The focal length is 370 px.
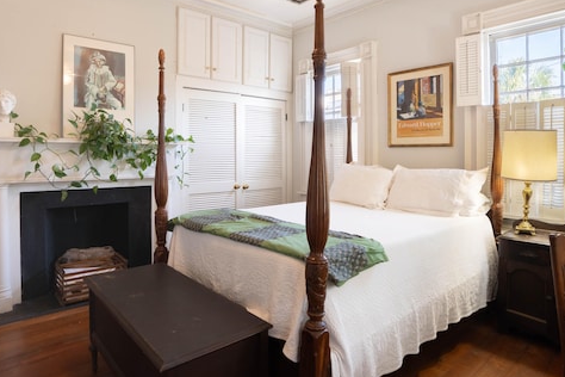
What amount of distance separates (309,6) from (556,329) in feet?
12.0

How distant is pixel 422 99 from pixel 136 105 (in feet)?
9.05

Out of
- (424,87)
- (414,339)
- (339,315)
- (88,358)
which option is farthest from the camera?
(424,87)

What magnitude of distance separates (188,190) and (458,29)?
119 inches

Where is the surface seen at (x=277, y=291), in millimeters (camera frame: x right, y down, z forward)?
(-22, 452, 1647)

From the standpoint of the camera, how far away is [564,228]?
105 inches

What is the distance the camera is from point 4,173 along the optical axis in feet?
9.37

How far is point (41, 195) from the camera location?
122 inches

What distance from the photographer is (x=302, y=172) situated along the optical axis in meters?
4.67

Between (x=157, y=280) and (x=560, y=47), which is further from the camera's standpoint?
(x=560, y=47)

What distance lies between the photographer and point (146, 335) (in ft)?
4.73

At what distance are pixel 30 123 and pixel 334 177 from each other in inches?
112

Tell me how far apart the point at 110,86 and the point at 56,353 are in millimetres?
2212

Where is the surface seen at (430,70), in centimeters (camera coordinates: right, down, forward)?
(139, -110, 334)

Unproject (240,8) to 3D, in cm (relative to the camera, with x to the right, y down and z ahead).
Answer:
(-48, -204, 404)

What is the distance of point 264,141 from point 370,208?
188 centimetres

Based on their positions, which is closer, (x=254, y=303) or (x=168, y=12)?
(x=254, y=303)

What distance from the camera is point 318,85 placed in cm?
146

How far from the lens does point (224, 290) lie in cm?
198

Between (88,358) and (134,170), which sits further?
(134,170)

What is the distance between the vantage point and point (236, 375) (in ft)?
4.88

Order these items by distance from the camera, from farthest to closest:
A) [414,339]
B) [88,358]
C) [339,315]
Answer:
[88,358] > [414,339] > [339,315]

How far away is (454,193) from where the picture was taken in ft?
9.05
